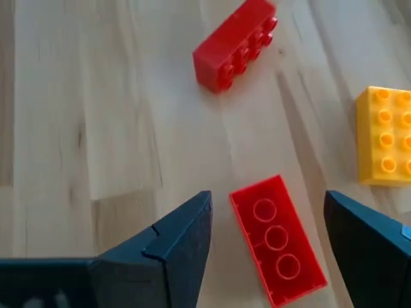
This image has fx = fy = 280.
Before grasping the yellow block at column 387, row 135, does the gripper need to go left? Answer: no
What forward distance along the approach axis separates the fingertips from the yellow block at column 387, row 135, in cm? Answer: about 7.2 centimeters
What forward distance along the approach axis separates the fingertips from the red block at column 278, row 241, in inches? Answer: about 1.2 inches
